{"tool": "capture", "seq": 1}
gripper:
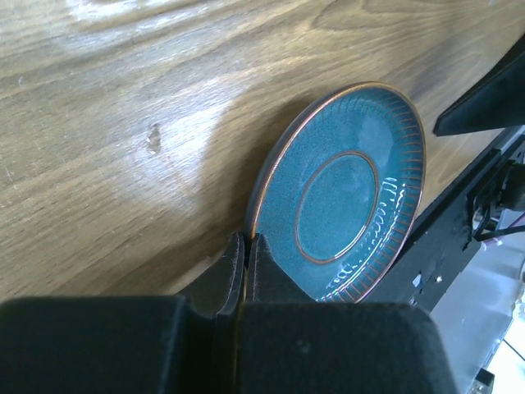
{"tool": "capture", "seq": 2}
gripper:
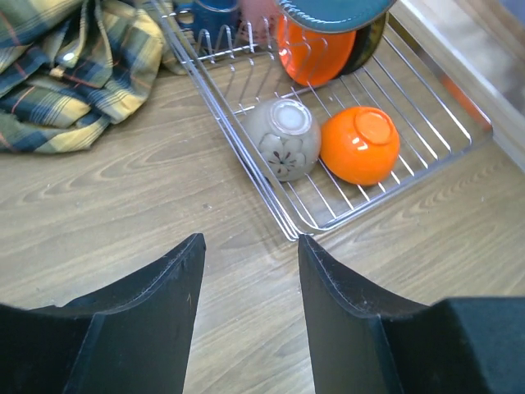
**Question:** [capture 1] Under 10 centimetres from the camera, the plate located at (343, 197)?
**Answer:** No

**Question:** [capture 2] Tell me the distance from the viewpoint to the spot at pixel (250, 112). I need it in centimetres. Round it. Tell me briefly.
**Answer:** The spot at pixel (250, 112) sits about 39 centimetres away.

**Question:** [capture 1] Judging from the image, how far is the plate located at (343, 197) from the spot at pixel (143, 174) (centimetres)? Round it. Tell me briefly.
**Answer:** I'd say 12 centimetres.

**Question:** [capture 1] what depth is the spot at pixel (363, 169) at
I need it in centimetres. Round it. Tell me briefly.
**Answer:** The depth is 20 centimetres.

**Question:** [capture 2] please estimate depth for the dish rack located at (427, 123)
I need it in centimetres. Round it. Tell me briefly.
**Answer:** That's 55 centimetres.

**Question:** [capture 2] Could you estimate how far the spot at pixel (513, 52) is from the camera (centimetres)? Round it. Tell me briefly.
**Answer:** About 67 centimetres.

